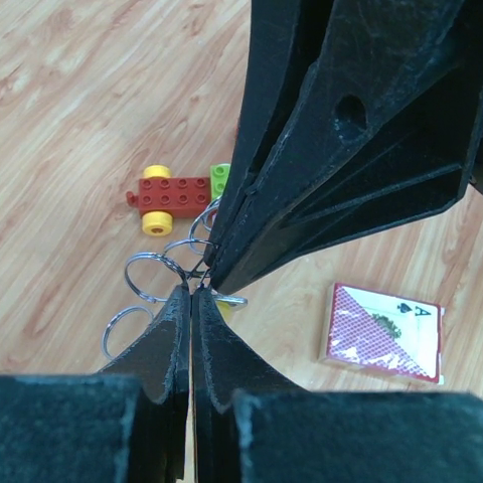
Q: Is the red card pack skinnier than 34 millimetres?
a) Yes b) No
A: b)
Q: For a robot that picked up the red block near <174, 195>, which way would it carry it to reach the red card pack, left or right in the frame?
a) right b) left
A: a)
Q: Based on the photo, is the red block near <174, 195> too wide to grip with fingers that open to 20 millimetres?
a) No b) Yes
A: b)
